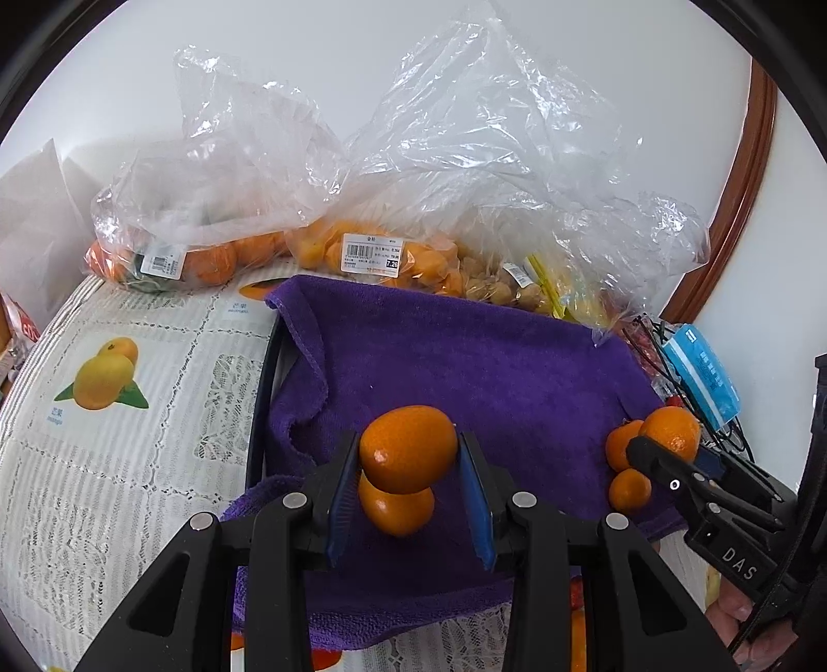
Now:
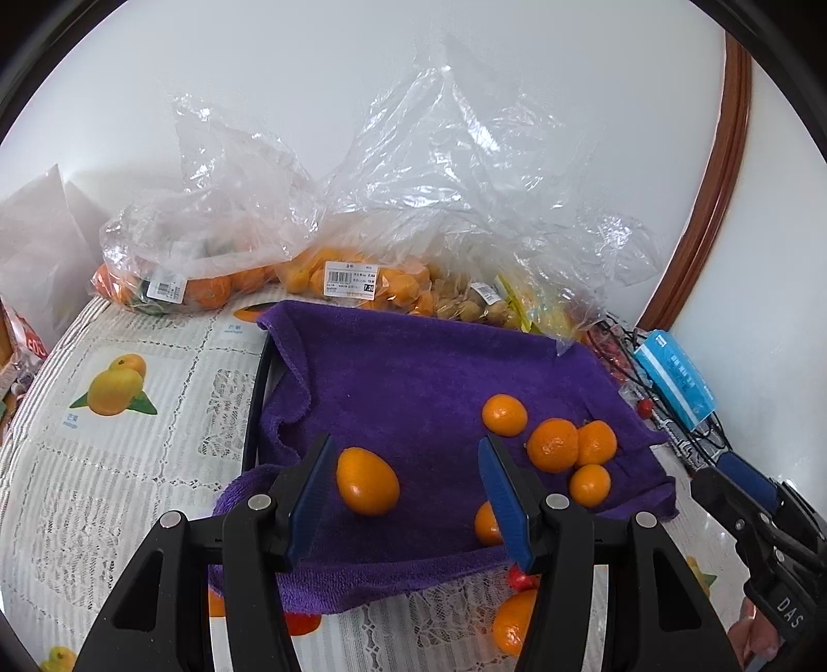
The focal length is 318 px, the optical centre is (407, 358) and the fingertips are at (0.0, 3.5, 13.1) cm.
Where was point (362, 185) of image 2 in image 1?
[395, 143]
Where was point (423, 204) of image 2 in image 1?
[470, 164]
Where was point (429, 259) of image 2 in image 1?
[457, 235]
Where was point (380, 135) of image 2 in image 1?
[414, 91]
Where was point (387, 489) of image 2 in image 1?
[420, 500]
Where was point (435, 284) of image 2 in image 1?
[464, 262]
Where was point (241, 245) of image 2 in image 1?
[249, 210]
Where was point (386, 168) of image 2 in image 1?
[422, 126]
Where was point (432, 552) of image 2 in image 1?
[471, 577]
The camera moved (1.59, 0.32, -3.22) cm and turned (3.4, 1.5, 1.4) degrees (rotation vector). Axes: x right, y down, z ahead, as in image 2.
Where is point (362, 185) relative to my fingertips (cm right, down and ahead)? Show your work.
Same point in image 1: (395, 143)
Lens distortion: too large to triangulate
Depth ≈ 18.7 cm
Right of the camera ≈ -3.0 cm
Down from the camera ≈ -11.5 cm
From the fingertips = (right, down, depth) − fingertips = (-3.0, -11.5, 18.7) − (0.0, 3.5, 13.1) = (-3.0, -15.0, 5.6) cm
Between the fingers? no
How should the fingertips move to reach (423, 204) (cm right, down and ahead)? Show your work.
Same point in image 1: (470, 164)
Lens distortion: too large to triangulate
Depth ≈ 16.8 cm
Right of the camera ≈ 0.9 cm
Down from the camera ≈ -8.9 cm
From the fingertips = (right, down, depth) − fingertips = (0.9, -8.9, 16.8) − (0.0, 3.5, 13.1) = (0.9, -12.4, 3.7) cm
Between the fingers? no
